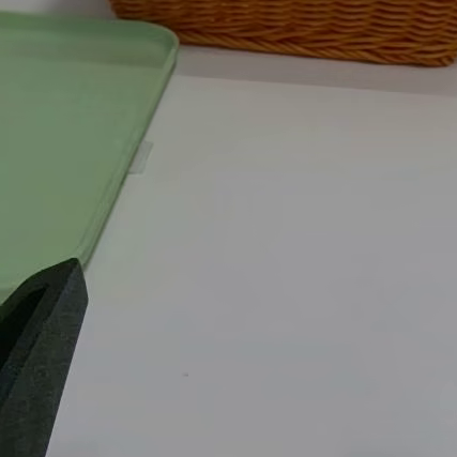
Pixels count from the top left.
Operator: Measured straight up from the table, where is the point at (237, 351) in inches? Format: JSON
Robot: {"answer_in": 0.0}
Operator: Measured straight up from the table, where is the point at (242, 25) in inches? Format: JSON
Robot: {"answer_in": 0.7}
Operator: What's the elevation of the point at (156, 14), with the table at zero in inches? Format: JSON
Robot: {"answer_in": 0.7}
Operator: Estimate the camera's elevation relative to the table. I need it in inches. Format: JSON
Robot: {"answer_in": 7.2}
